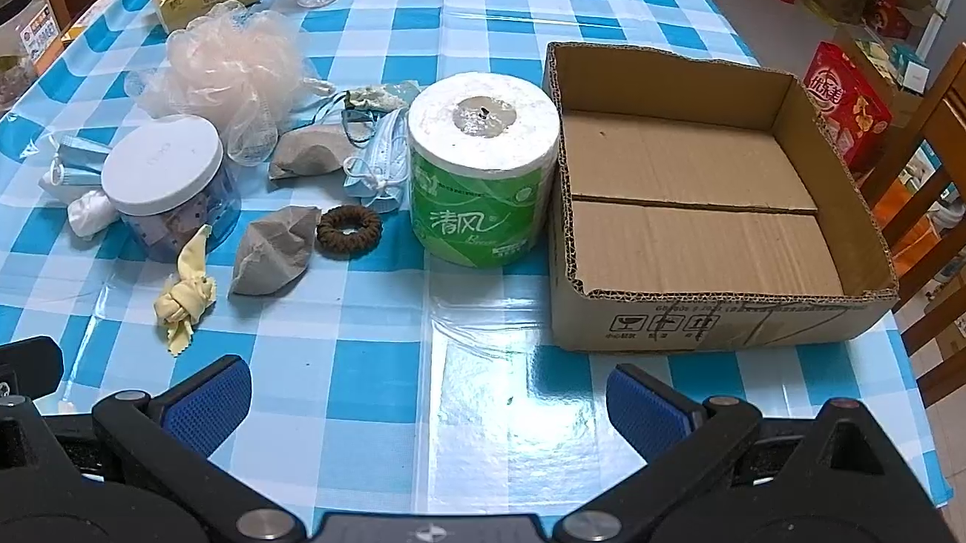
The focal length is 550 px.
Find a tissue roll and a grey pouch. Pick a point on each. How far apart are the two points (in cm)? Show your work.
Tissue roll: pixel (484, 134), depth ≈ 33.7 cm
Grey pouch: pixel (274, 251), depth ≈ 35.9 cm
Offset in the image plane ≈ 15.6 cm
Depth offset = 35.9 − 33.7 = 2.2 cm
Straight-line distance = √(offset in the image plane² + depth offset²) = √(15.6² + 2.2²) = 15.8 cm
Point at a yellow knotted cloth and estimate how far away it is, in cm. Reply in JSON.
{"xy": [179, 308], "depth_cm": 35.0}
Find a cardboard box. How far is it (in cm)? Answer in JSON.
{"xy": [711, 221], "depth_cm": 40.3}
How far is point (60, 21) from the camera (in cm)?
137.4
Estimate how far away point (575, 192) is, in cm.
42.2
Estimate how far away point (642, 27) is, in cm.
62.4
